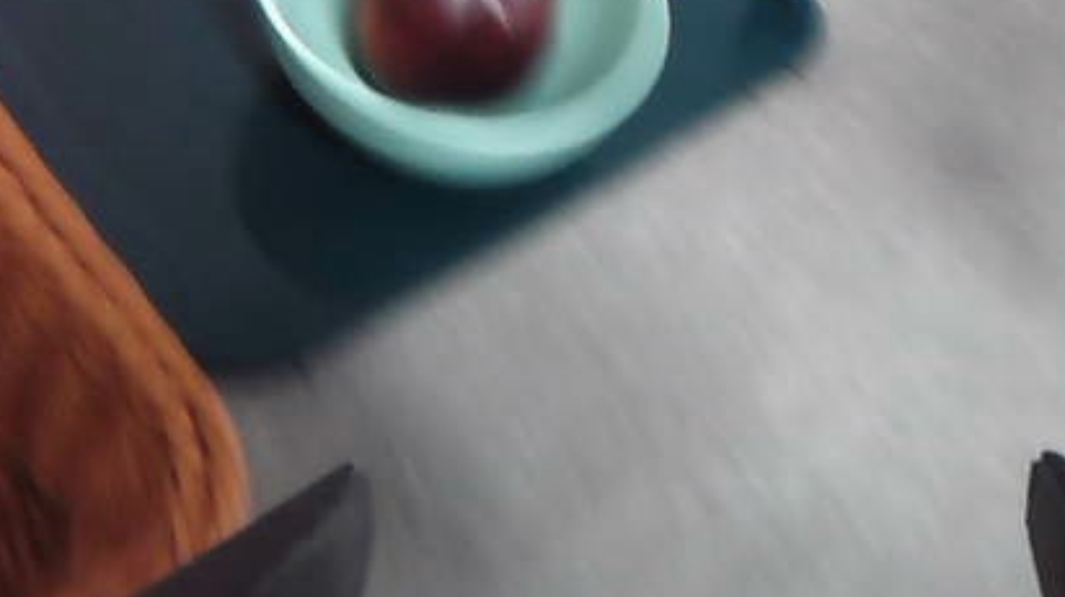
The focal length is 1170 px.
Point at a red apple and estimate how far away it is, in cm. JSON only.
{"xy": [453, 21], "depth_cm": 34.4}
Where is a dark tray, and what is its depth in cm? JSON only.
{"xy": [107, 21], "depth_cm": 36.0}
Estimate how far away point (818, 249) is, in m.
0.412
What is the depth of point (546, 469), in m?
0.339
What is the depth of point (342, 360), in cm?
33.4
